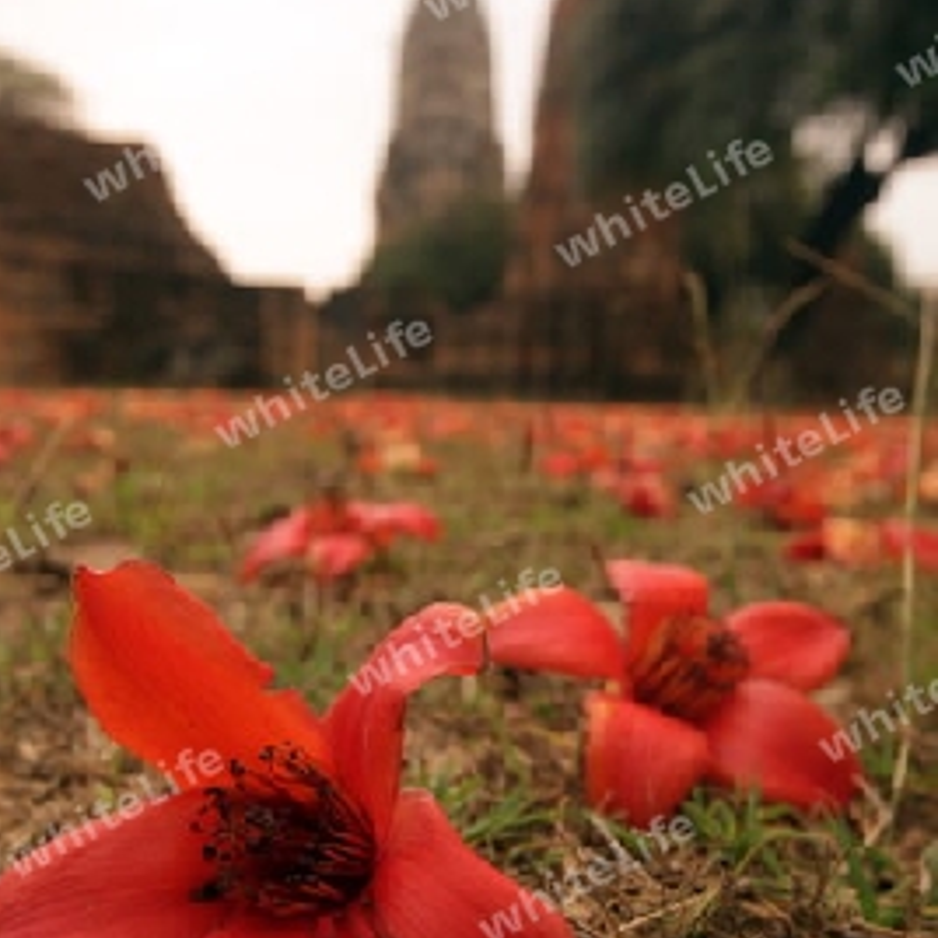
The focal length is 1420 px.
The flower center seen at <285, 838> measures 3.2 centimeters across.
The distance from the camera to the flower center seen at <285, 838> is 25.0 centimeters.
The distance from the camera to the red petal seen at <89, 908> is 24.5 centimeters.
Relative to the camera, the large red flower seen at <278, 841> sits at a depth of 24.9 centimeters.
